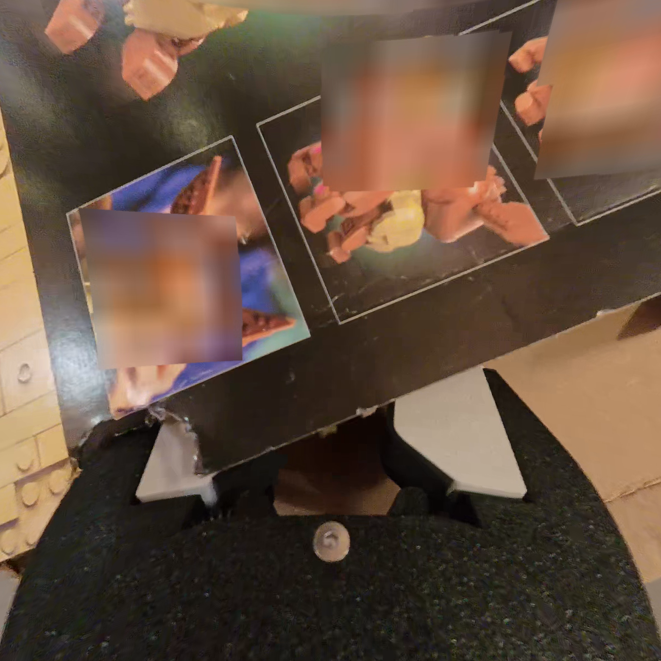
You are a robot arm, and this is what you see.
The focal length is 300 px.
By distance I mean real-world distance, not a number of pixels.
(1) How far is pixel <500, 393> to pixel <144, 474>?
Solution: 9 centimetres
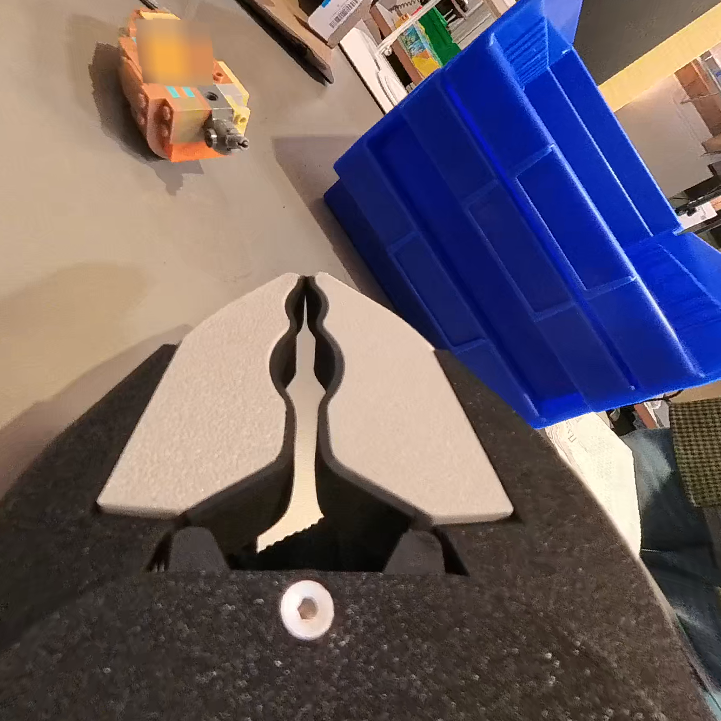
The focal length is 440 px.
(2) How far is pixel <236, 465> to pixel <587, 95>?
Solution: 51 centimetres
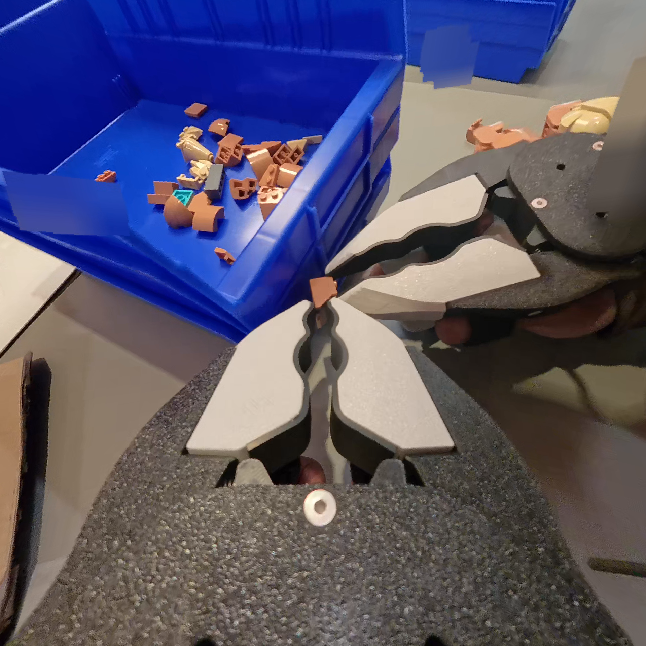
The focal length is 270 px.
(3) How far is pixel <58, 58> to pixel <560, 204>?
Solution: 39 centimetres
